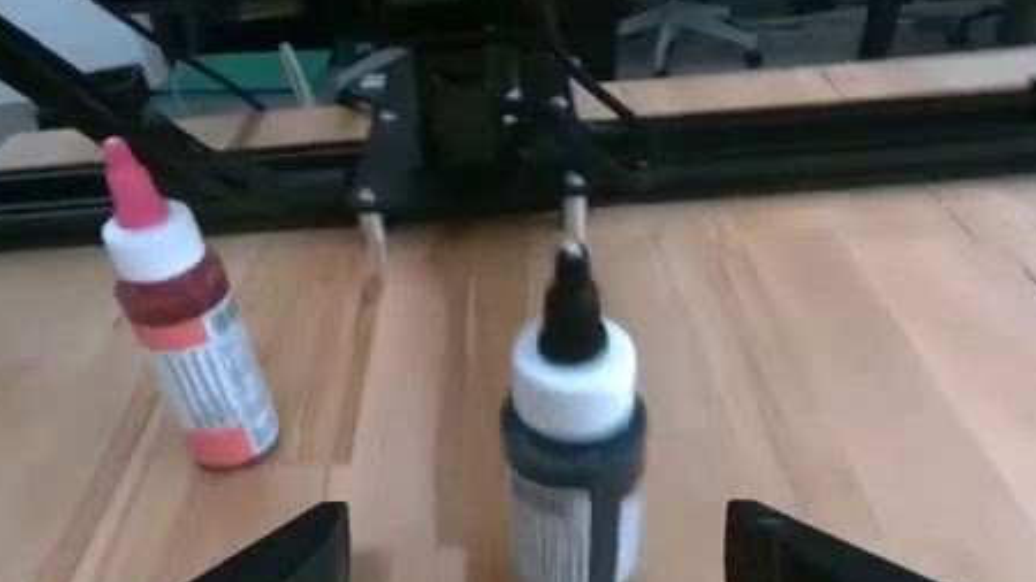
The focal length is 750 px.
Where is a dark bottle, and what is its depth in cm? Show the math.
Pixel: (576, 479)
Edge pixels: (505, 443), (643, 443)
Span in the image = 643 − 505 = 138 px
Physical span ≈ 3.1 cm
Distance = focal length × physical span ÷ span in the image = 750 × 3.1 ÷ 138 = 16.8 cm
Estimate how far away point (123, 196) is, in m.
0.217
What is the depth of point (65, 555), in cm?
25.4
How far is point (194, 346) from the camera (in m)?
0.240
